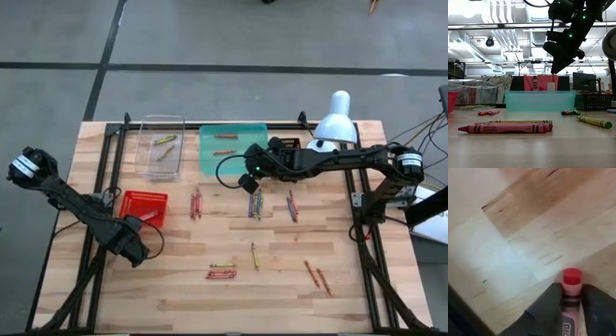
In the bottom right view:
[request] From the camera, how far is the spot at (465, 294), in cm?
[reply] 12.5 centimeters.
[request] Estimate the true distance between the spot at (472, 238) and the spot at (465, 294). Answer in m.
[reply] 0.034 meters.
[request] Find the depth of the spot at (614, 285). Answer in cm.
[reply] 9.9 centimeters.
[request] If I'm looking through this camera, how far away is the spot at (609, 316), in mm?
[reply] 70 millimeters.
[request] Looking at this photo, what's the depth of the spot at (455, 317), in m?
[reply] 0.121 meters.
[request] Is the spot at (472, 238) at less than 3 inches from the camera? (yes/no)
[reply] No.
